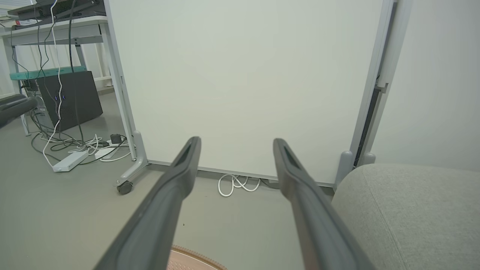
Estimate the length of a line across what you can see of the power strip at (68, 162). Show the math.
Real size ≈ 21.2 cm
Edges: (56, 171), (87, 150)
Size in pixels = √((87 - 56)² + (171 - 150)²) = 37 px
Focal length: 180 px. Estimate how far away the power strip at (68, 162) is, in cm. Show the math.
Depth = focal length · real size / size in pixels = 180 · 21.2 / 37 = 103.1 cm
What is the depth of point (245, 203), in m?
0.804
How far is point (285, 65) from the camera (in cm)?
64.5
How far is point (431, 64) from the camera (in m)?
0.534
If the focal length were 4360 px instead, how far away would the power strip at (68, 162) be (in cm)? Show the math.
Depth = focal length · real size / size in pixels = 4360 · 21.2 / 37 = 2498.2 cm
